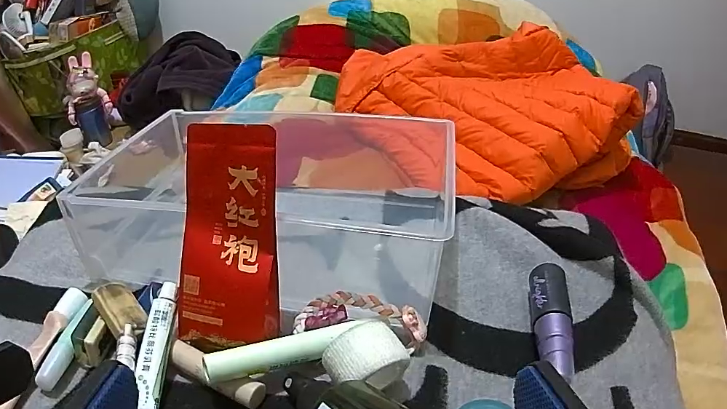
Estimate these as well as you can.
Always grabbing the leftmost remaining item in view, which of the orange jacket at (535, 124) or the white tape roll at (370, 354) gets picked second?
The orange jacket
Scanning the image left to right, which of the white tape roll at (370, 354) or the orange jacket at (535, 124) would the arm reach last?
The orange jacket
